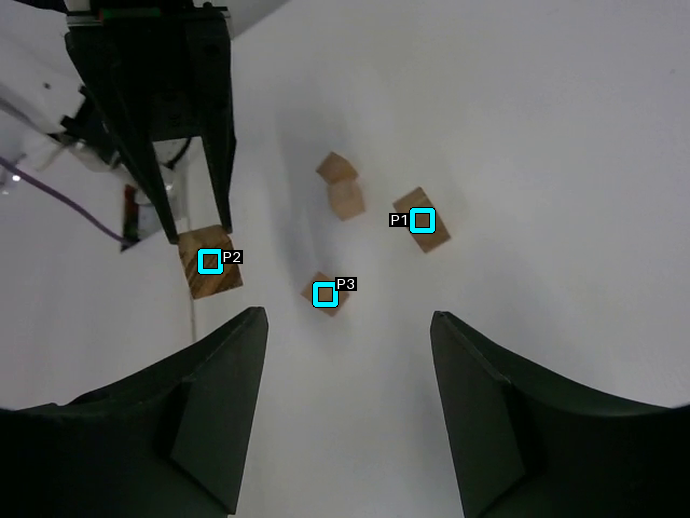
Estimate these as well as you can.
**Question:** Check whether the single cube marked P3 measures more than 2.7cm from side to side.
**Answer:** yes

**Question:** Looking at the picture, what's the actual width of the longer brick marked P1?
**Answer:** about 2.9cm

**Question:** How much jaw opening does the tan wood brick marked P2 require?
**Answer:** about 2.9cm

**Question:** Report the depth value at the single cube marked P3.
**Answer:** about 41.1cm

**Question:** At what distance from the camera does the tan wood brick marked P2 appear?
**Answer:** about 23.9cm

